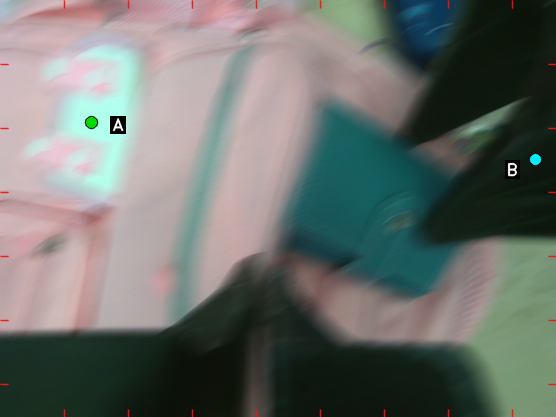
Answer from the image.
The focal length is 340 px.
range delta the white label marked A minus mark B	96 mm
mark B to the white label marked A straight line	228 mm
